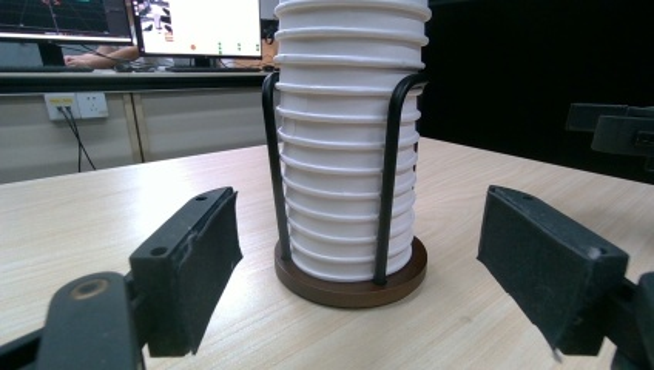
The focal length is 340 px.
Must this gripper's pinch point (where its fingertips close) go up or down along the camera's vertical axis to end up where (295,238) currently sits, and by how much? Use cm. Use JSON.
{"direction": "down", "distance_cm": 2.6}

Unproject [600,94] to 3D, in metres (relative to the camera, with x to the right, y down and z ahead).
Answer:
(0.550, -0.183, 0.668)

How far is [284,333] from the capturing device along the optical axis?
179 mm

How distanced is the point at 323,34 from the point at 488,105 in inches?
32.59

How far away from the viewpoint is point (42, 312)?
0.192m

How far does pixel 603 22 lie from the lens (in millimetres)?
654

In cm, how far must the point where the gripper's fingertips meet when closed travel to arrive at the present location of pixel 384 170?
6.6

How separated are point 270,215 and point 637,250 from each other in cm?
30.8

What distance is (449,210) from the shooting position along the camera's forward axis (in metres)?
0.331

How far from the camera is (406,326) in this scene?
185 mm

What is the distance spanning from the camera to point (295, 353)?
0.166 m

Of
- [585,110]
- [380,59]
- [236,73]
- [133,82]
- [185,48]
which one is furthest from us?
[185,48]

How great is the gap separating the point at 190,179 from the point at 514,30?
80.4cm

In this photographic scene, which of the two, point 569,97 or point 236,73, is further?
point 236,73

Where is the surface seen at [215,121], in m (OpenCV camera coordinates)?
(-0.494, -0.284, 1.473)

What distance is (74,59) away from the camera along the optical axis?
4.717 ft

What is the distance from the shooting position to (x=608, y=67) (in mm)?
655

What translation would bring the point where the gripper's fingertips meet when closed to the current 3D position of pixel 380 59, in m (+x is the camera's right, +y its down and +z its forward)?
(0.016, -0.068, 0.048)

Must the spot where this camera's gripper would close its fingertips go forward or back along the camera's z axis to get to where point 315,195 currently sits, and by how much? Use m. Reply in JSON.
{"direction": "forward", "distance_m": 0.073}

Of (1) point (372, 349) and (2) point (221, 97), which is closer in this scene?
(1) point (372, 349)

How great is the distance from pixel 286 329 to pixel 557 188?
373 mm

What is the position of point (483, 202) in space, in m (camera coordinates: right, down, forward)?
(0.165, 0.018, 0.352)

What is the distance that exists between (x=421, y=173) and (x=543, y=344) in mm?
289

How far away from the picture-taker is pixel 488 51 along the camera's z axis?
0.845 m

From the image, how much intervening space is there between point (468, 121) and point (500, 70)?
0.484 feet

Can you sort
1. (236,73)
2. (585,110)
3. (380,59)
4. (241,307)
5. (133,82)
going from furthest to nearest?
(236,73) → (133,82) → (585,110) → (241,307) → (380,59)

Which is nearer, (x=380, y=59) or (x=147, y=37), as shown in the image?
(x=380, y=59)
